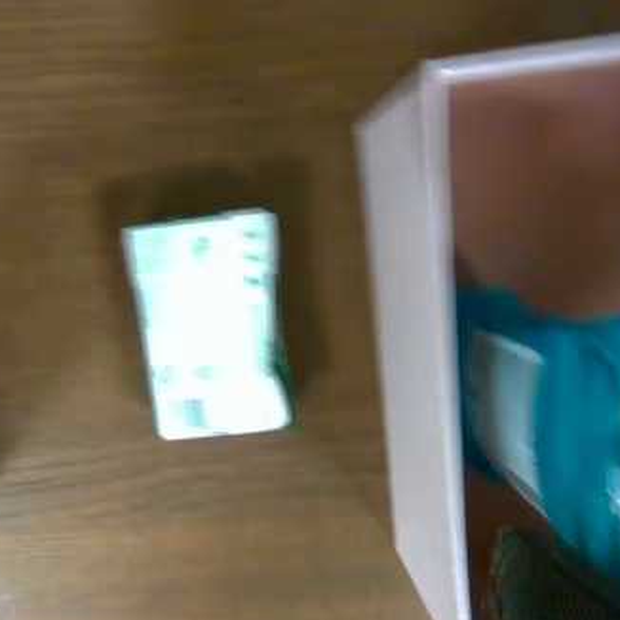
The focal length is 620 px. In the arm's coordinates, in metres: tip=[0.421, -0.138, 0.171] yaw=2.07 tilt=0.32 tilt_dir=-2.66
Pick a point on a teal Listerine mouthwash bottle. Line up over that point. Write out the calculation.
Teal Listerine mouthwash bottle: pixel (600, 419)
Going straight down, the gripper lands at: (240, 378)
Error right in the picture ≈ 0.085 m
Error up in the picture ≈ 0.010 m, after correcting for the viewing angle (in raw pixels, the point is below the landing spot)
Picture right, in the arm's axes = (cos(yaw), sin(yaw)) = (cos(2.07), sin(2.07)) = (-0.479, 0.878)
Picture up, in the arm's axes = (-sin(yaw), cos(yaw)) = (-0.878, -0.479)
Move = error right × picture right + error up × picture up = 0.085 × (-0.479, 0.878) + 0.010 × (-0.878, -0.479) = (-0.049, 0.070) m
Goal = tip + move = (0.421, -0.138) + (-0.049, 0.070) = (0.372, -0.068) m
Distance to move = √((-0.049)² + 0.070²) = 0.085 m
Already lined up (within 0.02 m)? 0.085 ≥ 0.02, so no
